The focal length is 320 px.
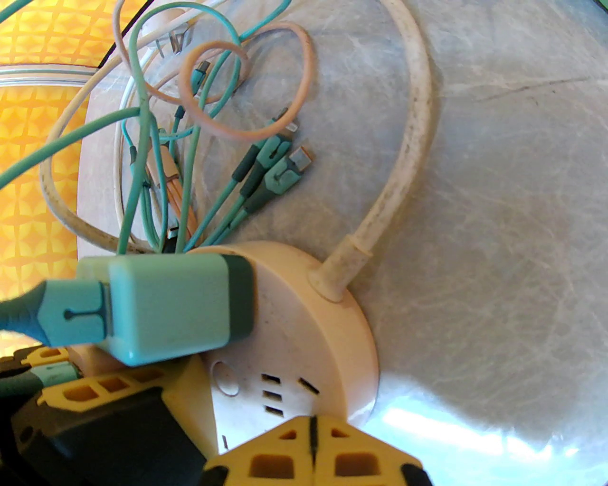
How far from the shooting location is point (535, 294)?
2.87 inches

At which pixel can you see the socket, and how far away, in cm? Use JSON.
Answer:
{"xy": [294, 341], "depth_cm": 9.4}

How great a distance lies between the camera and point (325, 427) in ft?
0.257

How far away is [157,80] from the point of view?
206 millimetres

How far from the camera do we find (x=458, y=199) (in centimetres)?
8.6

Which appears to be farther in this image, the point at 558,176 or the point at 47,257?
the point at 47,257

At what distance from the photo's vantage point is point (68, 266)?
0.476 m

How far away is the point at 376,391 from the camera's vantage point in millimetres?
107

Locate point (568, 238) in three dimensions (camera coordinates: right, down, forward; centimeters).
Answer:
(7.4, -0.7, 6.5)

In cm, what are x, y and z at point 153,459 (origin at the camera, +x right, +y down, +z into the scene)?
(-4.3, 5.5, 6.7)

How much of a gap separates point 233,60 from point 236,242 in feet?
0.333

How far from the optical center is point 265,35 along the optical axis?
12.9 cm

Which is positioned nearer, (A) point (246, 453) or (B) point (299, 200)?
(A) point (246, 453)

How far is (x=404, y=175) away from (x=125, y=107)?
27.9 centimetres

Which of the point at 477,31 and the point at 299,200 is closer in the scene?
the point at 477,31

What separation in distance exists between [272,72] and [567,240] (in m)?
0.136

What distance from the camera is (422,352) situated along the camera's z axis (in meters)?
0.098

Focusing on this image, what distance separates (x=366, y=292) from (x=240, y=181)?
0.238 ft
